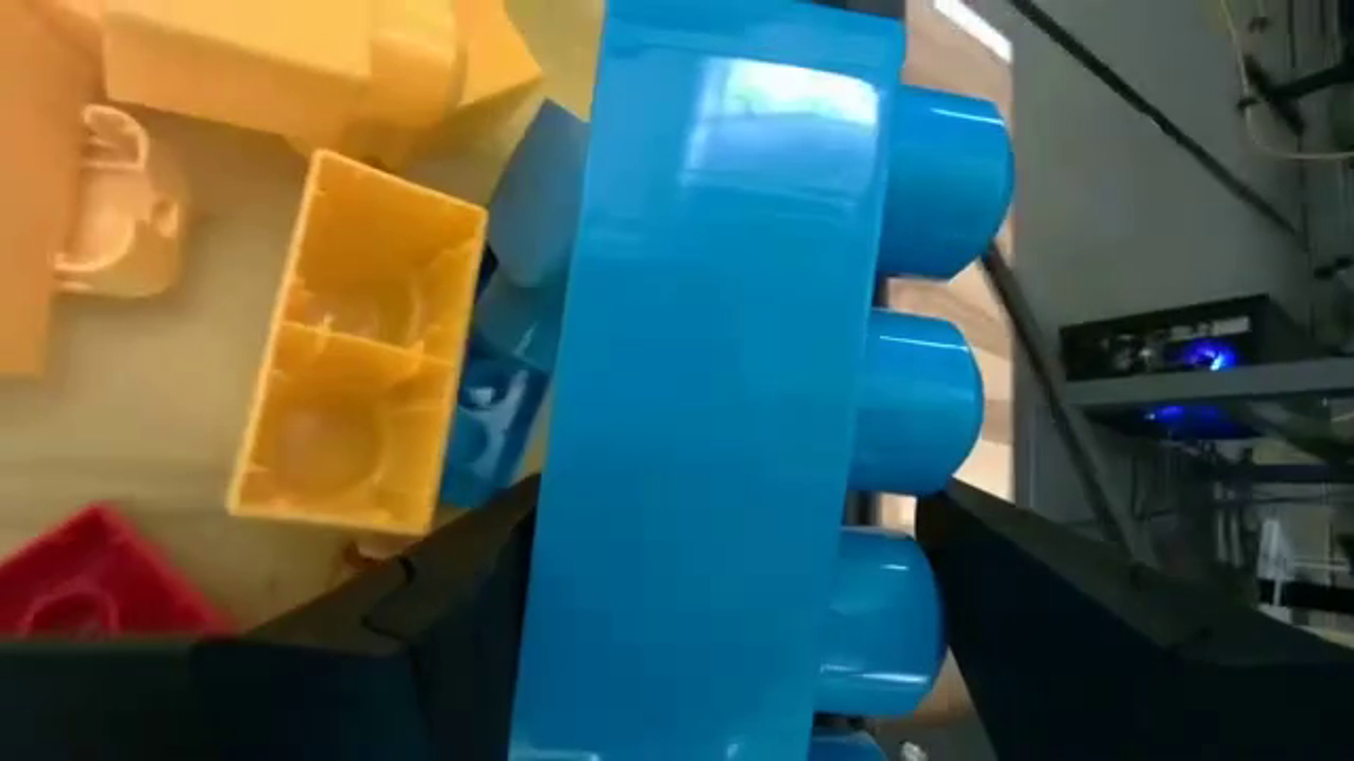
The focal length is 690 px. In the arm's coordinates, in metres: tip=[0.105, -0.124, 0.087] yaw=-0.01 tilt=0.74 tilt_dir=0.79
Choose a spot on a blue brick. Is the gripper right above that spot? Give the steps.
Blue brick: pixel (720, 362)
Where the gripper would land: (743, 504)
Error right in the picture ≈ -0.022 m
Error up in the picture ≈ 0.017 m
Picture right, in the arm's axes = (cos(yaw), sin(yaw)) = (cos(-0.01), sin(-0.01)) = (1.000, -0.010)
Picture up, in the arm's axes = (-sin(yaw), cos(yaw)) = (0.010, 1.000)
Move = error right · picture right + error up · picture up = -0.022 · (1.000, -0.010) + 0.017 · (0.010, 1.000) = (-0.022, 0.017) m
New position = tip + move = (0.105, -0.124) + (-0.022, 0.017) = (0.083, -0.107) m
Length of the move = √((-0.022)² + 0.017²) = 0.028 m
Lined up (within 0.02 m)? 0.028 ≥ 0.02, so no
